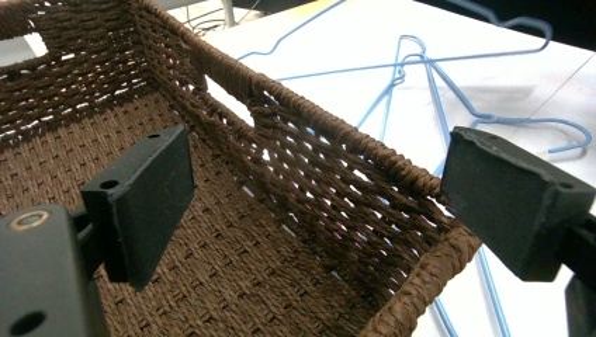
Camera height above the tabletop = 21.2 centimeters
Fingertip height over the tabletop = 13.8 centimeters
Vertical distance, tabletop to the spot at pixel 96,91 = 2.3 centimeters
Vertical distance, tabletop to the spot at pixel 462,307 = 0.0 centimeters
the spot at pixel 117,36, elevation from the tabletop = 7.5 centimeters
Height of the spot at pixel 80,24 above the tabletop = 9.4 centimeters
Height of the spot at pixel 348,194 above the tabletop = 8.3 centimeters
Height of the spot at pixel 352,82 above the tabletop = 0.0 centimeters
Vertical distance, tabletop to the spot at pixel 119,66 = 4.2 centimeters
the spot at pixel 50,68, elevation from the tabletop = 6.2 centimeters
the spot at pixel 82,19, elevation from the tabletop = 9.7 centimeters
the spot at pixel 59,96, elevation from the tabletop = 3.3 centimeters
